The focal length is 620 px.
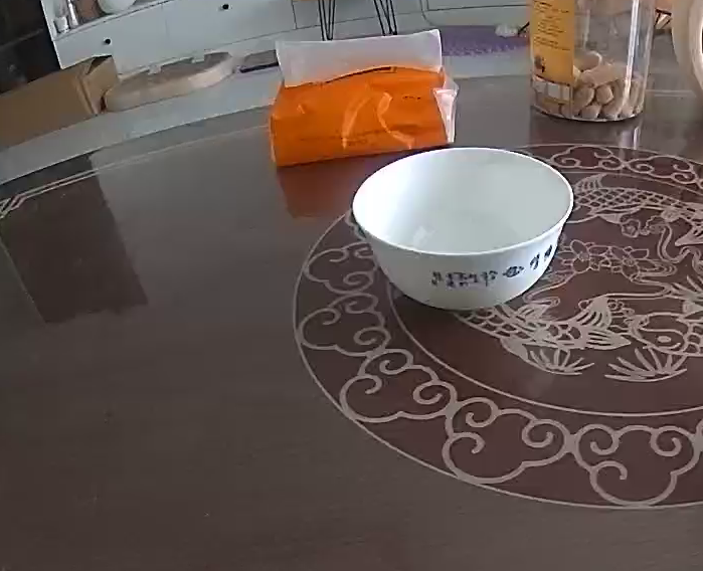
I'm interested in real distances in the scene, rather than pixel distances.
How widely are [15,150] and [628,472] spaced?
10.055 feet

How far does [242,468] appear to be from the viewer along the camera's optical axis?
0.273 meters

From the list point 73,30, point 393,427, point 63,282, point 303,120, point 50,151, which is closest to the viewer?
point 393,427

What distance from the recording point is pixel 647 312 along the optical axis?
0.308 meters

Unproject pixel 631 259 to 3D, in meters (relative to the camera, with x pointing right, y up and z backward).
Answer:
(0.165, 0.020, -0.346)

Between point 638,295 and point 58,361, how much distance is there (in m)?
0.354

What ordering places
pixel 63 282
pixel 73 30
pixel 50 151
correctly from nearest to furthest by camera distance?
pixel 63 282 < pixel 50 151 < pixel 73 30

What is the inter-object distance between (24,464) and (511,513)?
0.261 meters

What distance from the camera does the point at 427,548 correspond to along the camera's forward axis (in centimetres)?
22.3

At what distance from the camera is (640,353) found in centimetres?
28.4

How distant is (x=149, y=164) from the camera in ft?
1.930

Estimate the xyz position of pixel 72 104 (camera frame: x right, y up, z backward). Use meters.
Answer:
(-1.273, 0.864, -2.535)

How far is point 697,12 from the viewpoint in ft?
1.393

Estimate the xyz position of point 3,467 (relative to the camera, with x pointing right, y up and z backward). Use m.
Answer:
(-0.204, -0.090, -0.304)

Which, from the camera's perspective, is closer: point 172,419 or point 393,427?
point 393,427

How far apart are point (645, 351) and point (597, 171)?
7.82 inches

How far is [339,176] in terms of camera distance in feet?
1.580

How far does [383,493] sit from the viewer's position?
0.813 ft

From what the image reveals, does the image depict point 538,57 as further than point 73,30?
No

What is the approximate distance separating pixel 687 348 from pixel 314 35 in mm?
2719

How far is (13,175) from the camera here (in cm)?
232.7

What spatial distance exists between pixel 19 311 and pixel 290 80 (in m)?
0.281

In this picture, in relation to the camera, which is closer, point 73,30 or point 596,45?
point 596,45
